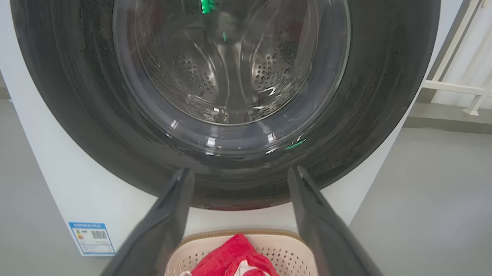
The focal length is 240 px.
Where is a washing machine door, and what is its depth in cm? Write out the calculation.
Position in the image: (377, 68)
Opposite edges: (35, 84), (420, 84)
Size in the image = 420 − 35 = 385 px
Real size ≈ 47.3 cm
Depth = focal length × real size ÷ size in the image = 240 × 47.3 ÷ 385 = 29.5 cm
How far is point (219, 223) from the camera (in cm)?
49.7
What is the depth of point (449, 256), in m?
0.63
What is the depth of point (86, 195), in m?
0.43
